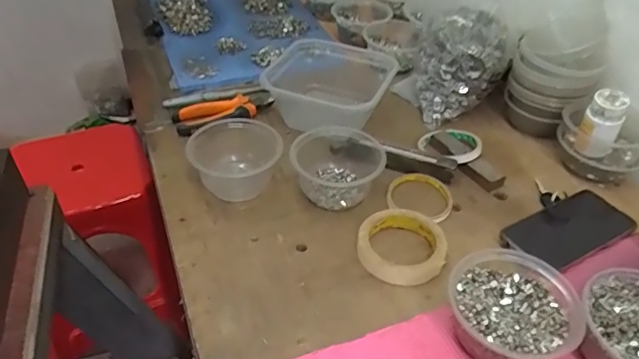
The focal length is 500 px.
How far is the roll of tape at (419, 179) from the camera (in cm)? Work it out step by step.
Opposite edges: (389, 185), (453, 206)
True span: about 8.7 cm
Span in the image = sqrt((453 - 389)^2 + (206 - 185)^2) = 67 px
Distance = focal length * true span / span in the image = 500 * 8.7 / 67 = 64.9 cm
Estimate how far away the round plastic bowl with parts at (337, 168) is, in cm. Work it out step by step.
Opposite edges: (289, 158), (386, 158)
True span: about 12.5 cm
Span in the image = 386 - 289 = 97 px
Distance = focal length * true span / span in the image = 500 * 12.5 / 97 = 64.4 cm
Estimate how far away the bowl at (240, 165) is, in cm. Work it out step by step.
Opposite edges: (185, 150), (283, 150)
True span: about 12.6 cm
Span in the image = 283 - 185 = 98 px
Distance = focal length * true span / span in the image = 500 * 12.6 / 98 = 64.3 cm
